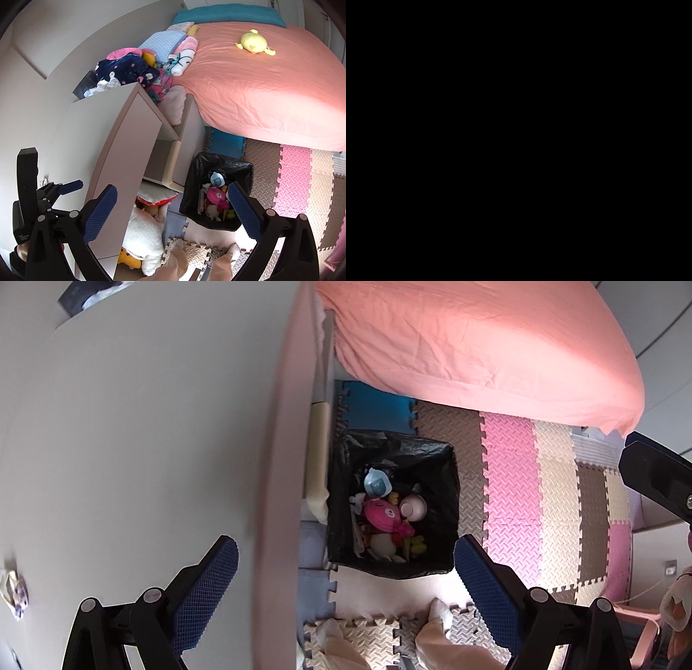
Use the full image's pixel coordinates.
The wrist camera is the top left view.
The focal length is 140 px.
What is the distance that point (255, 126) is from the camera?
0.686m

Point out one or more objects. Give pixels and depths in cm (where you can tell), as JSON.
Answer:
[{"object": "bin", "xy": [218, 165], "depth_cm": 70.9}, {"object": "bed", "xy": [260, 86], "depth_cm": 51.2}, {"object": "floor mats", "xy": [305, 185]}]

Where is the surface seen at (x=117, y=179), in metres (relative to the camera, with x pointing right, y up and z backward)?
(-0.134, -0.094, -0.301)

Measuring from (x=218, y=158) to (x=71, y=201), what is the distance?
0.657 meters

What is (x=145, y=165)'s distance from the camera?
0.400 m

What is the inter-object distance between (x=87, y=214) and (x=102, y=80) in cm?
70.8

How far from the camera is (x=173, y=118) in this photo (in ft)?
1.994

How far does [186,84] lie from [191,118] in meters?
0.186

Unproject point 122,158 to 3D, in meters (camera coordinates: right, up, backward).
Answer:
(-0.122, -0.044, -0.311)

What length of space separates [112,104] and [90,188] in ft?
0.713

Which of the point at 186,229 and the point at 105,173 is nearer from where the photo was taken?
the point at 105,173

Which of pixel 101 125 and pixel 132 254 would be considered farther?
pixel 132 254

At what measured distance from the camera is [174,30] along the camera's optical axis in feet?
3.177

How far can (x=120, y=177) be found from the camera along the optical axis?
1.009 ft

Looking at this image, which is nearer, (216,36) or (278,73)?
(278,73)

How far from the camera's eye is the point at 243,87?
1.814ft

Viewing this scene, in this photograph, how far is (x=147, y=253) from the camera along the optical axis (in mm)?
654

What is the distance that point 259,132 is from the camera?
2.326 feet
